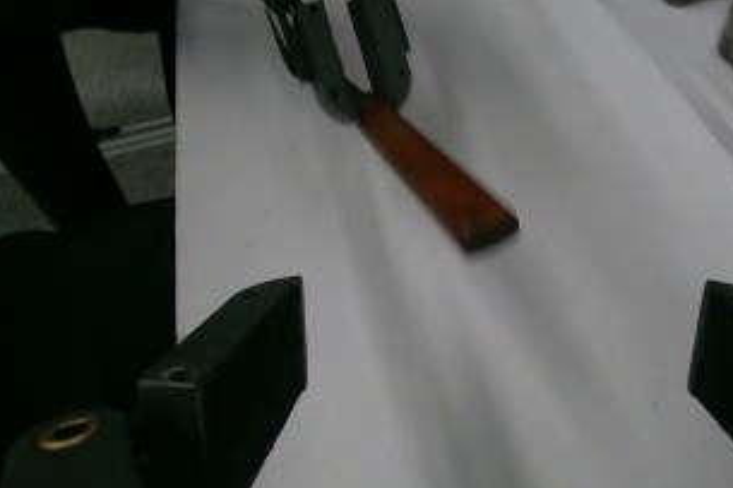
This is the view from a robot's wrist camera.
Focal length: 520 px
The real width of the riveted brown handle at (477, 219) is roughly 0.6 in.
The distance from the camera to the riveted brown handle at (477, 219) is 5.6 in.
